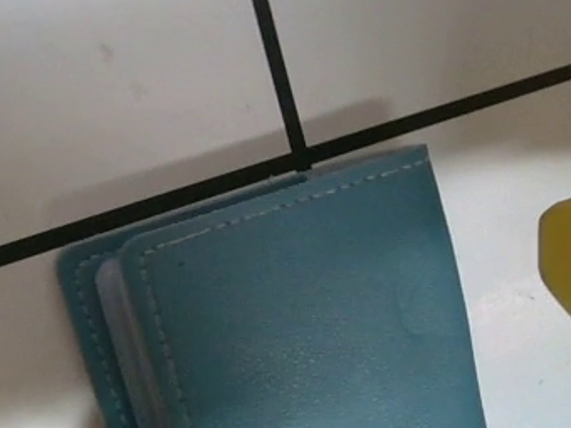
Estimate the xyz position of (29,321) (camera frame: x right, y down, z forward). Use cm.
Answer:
(-5.1, 2.1, 12.6)

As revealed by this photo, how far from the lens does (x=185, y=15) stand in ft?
0.45

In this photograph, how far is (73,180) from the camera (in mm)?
129

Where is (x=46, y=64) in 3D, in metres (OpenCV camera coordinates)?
(-0.047, -0.029, 0.126)

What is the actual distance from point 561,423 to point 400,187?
0.10 metres

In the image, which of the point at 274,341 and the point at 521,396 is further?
the point at 521,396

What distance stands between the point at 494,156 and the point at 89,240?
0.10 m

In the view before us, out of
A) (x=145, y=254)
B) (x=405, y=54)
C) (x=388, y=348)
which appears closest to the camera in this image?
(x=145, y=254)

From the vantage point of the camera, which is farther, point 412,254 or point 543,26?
point 543,26

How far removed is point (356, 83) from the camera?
15.6 centimetres

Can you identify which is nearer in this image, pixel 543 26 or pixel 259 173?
pixel 259 173

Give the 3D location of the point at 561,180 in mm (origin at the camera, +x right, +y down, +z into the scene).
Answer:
(71, -8, 184)

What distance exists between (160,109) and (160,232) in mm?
30

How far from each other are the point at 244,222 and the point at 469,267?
0.07m

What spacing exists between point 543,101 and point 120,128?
110mm

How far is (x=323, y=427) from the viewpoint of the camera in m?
0.13

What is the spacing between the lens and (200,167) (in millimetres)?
140

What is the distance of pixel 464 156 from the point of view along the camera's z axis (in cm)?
17.0

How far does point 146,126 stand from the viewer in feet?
0.44

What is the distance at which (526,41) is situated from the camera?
0.18 metres

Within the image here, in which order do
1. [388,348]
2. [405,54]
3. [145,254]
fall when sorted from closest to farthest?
[145,254]
[388,348]
[405,54]

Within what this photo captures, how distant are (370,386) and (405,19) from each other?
0.08m

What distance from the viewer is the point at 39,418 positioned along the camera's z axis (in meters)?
0.13
